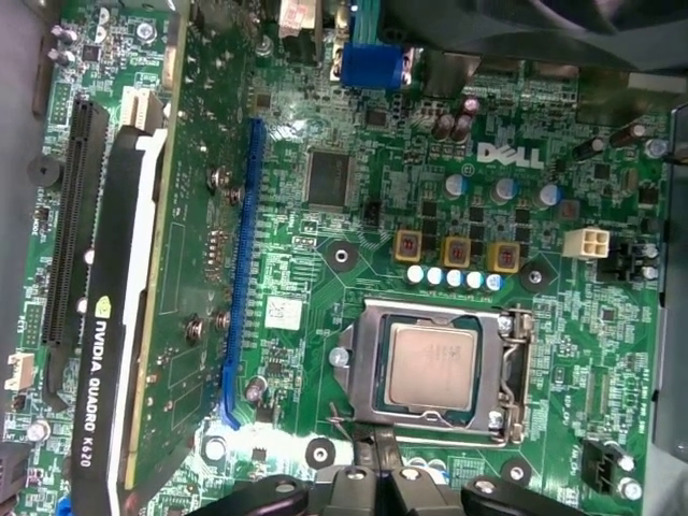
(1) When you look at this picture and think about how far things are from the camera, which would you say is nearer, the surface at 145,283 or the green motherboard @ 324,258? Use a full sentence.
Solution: Depth-wise, of the surface at 145,283 and the green motherboard @ 324,258, the nearer is the surface at 145,283.
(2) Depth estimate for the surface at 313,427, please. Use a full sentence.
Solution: The depth at the surface at 313,427 is 0.161 metres.
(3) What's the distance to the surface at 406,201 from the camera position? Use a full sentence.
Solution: From the look of it, the surface at 406,201 is 0.165 metres from the camera.
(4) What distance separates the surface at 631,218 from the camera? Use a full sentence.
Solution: Relative to the camera, the surface at 631,218 sits at a depth of 0.166 metres.
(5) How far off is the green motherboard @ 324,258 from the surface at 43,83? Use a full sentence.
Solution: Between the surface at 43,83 and the green motherboard @ 324,258, the distance is 0.128 metres.
